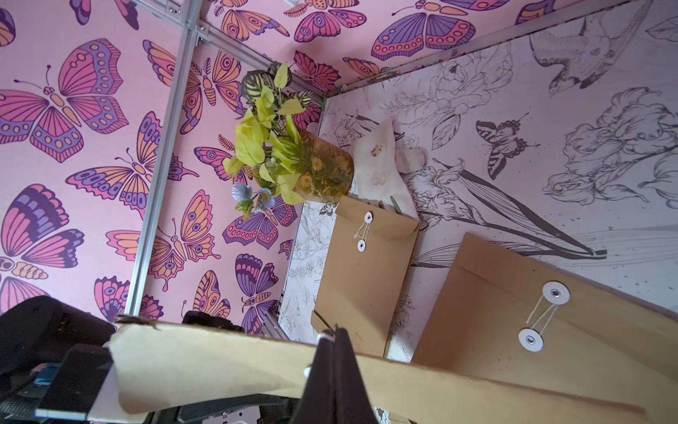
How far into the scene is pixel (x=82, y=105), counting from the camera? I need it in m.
0.513
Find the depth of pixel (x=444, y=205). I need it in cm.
41.1
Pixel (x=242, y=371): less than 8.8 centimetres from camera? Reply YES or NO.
NO
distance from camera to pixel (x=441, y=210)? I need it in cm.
41.5
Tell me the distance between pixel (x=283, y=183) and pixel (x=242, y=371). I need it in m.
0.309
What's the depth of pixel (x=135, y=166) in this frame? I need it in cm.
58.0
